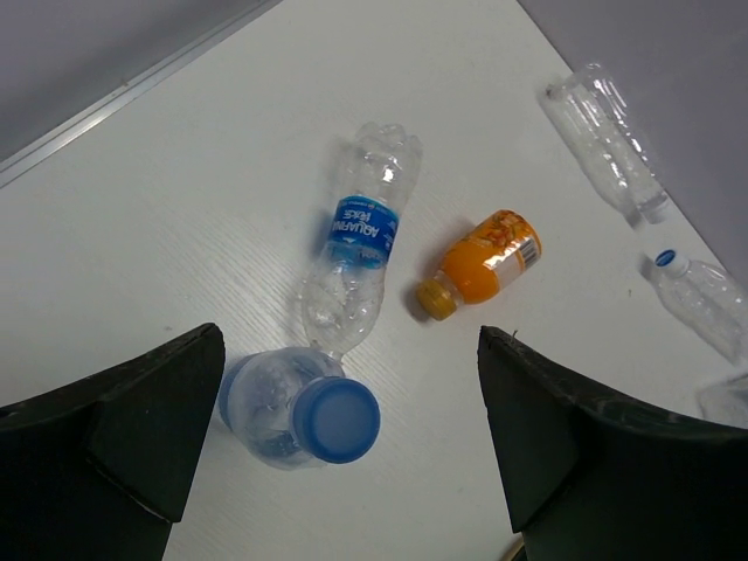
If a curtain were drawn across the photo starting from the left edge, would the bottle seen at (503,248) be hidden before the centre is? No
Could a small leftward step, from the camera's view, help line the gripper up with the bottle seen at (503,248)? No
